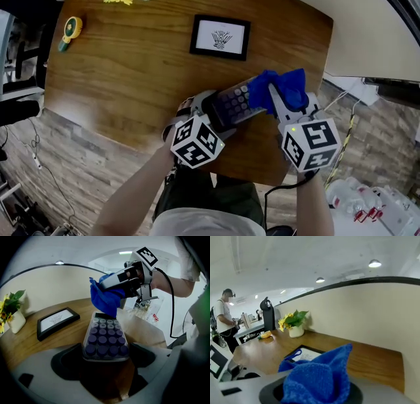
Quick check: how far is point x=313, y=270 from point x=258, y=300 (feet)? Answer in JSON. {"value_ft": 13.6}
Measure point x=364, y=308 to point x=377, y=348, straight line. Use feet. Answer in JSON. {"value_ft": 0.6}
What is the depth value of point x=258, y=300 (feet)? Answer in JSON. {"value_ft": 14.2}
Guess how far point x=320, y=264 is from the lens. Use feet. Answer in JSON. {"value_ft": 12.5}
